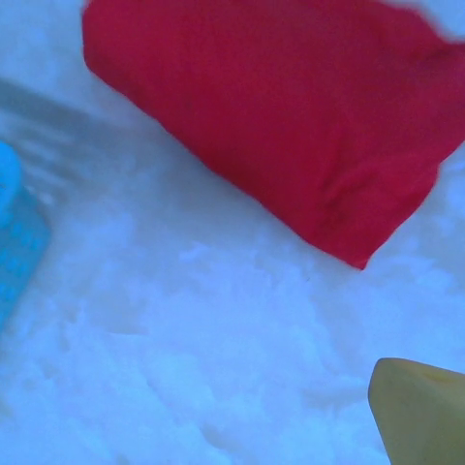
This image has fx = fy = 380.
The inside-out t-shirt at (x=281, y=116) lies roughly 176 millimeters from the fingertips.
